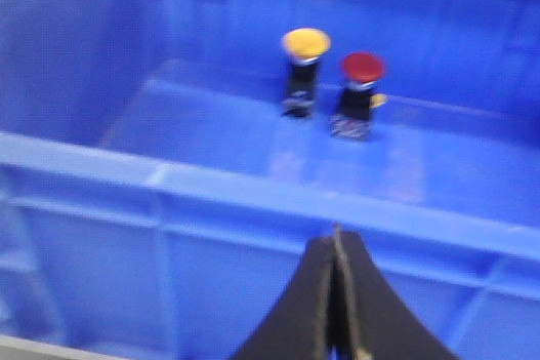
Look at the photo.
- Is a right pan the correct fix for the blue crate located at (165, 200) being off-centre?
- no
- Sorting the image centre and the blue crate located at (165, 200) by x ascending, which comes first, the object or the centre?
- the object
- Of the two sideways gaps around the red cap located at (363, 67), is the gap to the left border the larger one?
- yes
